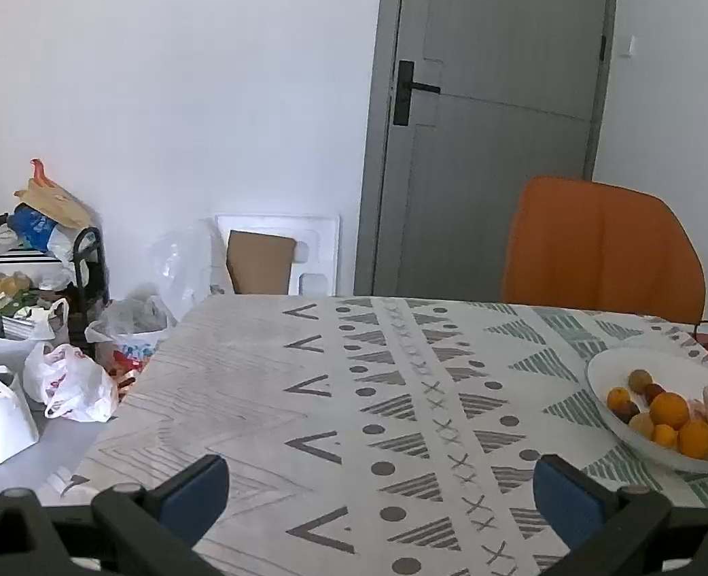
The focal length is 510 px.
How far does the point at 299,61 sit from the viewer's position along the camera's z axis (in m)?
1.660

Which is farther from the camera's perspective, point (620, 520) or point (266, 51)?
point (266, 51)

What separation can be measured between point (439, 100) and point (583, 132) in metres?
0.592

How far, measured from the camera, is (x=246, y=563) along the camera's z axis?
0.906 ft

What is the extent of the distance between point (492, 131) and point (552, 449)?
5.193ft

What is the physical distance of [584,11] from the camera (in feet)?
5.230

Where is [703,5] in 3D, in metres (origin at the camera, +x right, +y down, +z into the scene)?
(1.020, -0.898, 1.078)

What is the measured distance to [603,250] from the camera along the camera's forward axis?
94.7 cm

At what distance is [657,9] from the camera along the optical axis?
4.301ft

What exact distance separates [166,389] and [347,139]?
4.823 ft

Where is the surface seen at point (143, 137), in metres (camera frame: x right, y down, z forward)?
(-0.782, -0.571, 1.718)

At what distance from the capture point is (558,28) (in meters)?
1.621

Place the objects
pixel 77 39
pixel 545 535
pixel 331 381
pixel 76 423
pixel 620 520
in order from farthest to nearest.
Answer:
pixel 77 39 → pixel 76 423 → pixel 331 381 → pixel 545 535 → pixel 620 520

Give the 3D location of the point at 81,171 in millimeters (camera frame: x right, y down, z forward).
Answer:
(-1063, -475, 1740)

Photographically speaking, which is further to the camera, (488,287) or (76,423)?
(488,287)

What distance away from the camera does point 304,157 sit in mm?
1784

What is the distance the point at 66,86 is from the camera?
1.619m

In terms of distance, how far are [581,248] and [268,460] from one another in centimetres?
78.9

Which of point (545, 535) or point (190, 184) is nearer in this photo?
point (545, 535)

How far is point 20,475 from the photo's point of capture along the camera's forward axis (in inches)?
47.34

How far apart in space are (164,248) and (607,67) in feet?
5.874

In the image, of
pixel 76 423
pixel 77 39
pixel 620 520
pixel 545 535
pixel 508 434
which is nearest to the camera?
pixel 620 520

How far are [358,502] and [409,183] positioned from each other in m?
1.592
